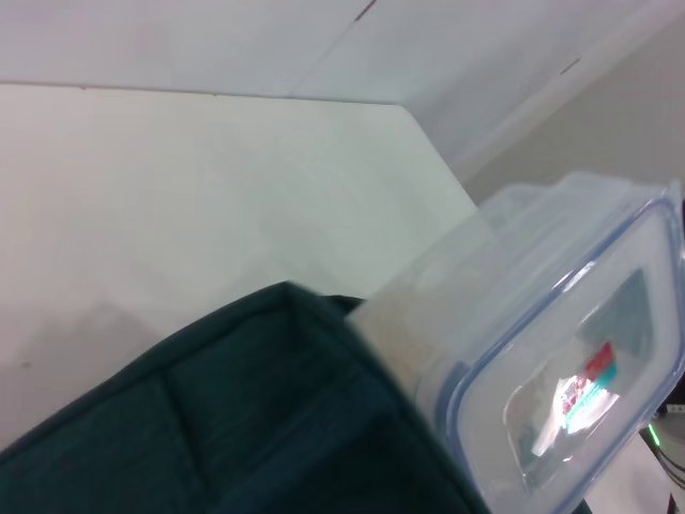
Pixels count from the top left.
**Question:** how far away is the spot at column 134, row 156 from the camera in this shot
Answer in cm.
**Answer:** about 45.2 centimetres

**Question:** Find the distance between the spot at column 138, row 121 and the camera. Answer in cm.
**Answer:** about 47.5 centimetres

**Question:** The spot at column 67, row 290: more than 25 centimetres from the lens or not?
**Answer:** yes

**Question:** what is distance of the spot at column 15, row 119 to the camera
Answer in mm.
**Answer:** about 397 millimetres

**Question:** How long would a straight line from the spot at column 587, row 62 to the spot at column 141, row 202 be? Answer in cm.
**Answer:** about 104.4 centimetres

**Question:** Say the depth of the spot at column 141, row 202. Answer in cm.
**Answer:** about 43.3 centimetres

